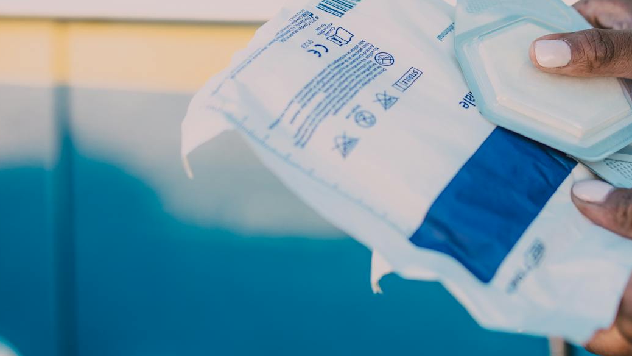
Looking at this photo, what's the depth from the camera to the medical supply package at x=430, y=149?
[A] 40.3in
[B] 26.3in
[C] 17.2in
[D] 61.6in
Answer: C
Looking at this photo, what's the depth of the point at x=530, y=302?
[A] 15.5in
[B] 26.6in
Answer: A
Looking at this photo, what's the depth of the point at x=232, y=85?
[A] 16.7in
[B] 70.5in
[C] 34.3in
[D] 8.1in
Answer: A
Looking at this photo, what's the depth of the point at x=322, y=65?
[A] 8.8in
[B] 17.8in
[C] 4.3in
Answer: B
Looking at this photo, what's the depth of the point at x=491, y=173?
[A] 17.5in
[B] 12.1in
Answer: A
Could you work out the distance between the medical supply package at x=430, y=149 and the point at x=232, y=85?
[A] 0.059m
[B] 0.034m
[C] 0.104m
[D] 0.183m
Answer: C
